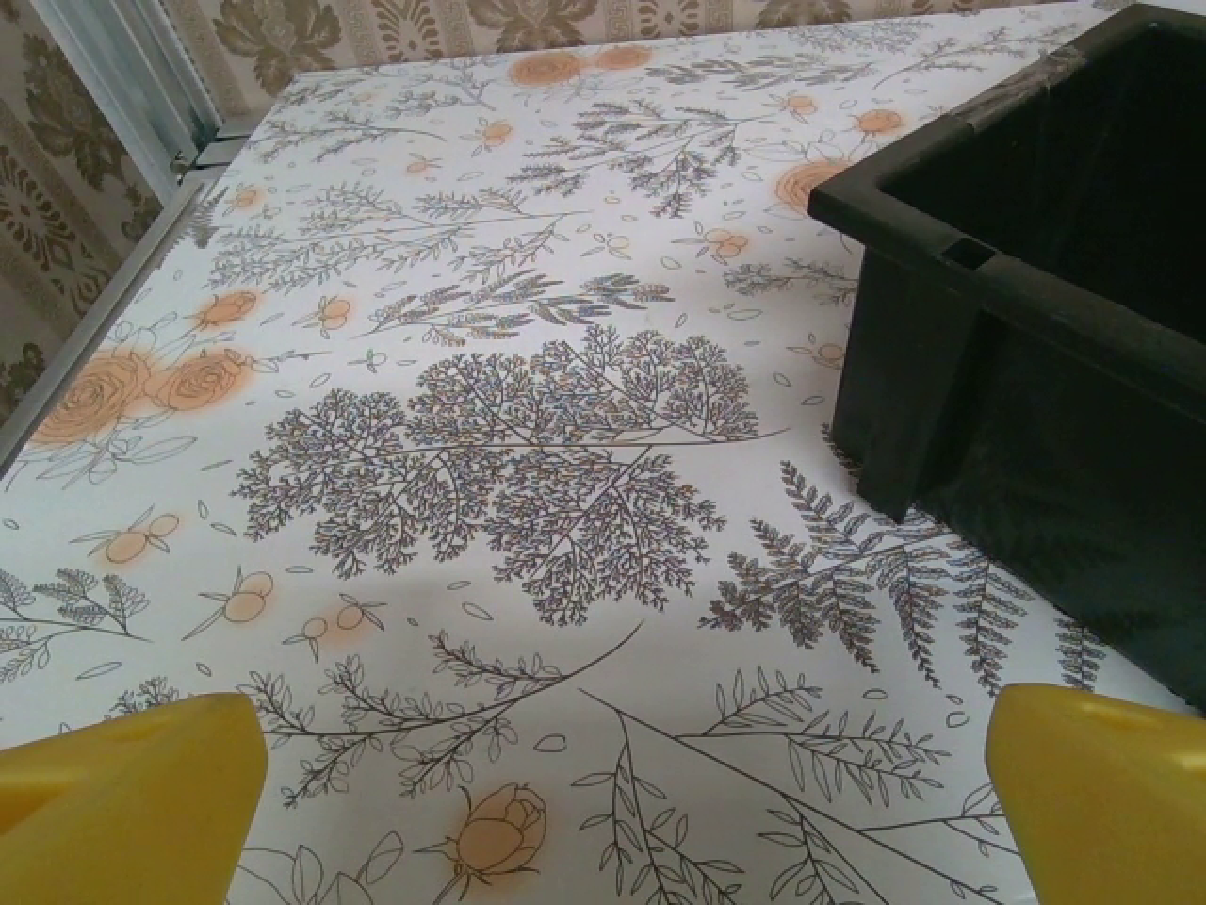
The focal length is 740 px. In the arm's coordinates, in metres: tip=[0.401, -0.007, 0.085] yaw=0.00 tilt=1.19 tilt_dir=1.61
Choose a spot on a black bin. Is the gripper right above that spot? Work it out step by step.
Black bin: pixel (1024, 394)
Going straight down, the gripper lands at: (657, 860)
Error right in the image ≈ 0.077 m
Error up in the image ≈ 0.066 m
Image right, in the arm's axes = (cos(yaw), sin(yaw)) = (cos(0.00), sin(0.00)) = (1.000, 0.000)
Image up, in the arm's axes = (-sin(yaw), cos(yaw)) = (0.000, 1.000)
Move = error right × image right + error up × image up = 0.077 × (1.000, 0.000) + 0.066 × (0.000, 1.000) = (0.077, 0.066) m
Goal = tip + move = (0.401, -0.007) + (0.077, 0.066) = (0.478, 0.059) m
Distance to move = √(0.077² + 0.066²) = 0.101 m
Lined up (within 0.02 m)? 0.101 ≥ 0.02, so no
